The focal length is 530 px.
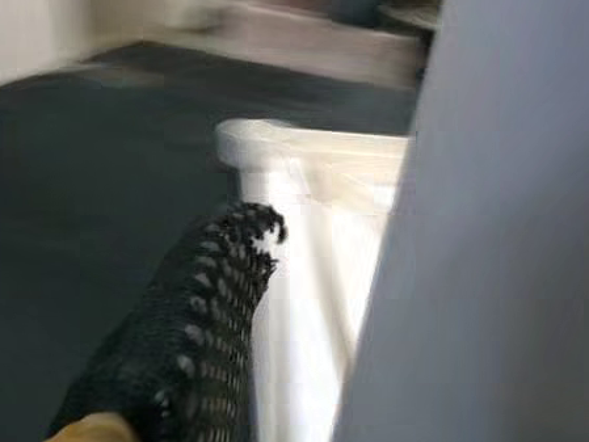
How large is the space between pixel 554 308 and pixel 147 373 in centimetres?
5.0

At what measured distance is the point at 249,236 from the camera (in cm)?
8.9

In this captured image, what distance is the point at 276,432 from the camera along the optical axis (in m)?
0.240

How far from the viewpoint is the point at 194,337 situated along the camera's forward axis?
2.75 inches

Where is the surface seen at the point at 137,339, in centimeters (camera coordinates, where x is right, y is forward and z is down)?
(-2.0, 7.0, 1.5)

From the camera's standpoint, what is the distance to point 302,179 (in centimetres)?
45.9

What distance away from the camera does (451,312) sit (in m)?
0.060

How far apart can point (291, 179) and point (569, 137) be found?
1.358ft

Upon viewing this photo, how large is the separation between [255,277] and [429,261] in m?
0.033

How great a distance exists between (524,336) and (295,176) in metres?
0.416

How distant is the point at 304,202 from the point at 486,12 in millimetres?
366

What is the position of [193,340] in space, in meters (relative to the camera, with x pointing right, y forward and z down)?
(-0.013, 0.070, 0.015)

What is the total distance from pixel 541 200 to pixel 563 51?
0.014 meters

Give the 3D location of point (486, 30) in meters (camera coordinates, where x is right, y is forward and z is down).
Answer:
(0.022, 0.058, -0.022)

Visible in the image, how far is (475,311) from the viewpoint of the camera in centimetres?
5.6

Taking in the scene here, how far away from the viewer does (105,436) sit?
2.84 inches

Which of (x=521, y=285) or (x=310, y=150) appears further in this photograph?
(x=310, y=150)

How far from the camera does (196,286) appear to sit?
74 millimetres

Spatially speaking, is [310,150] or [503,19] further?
[310,150]

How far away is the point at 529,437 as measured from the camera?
5.0 cm
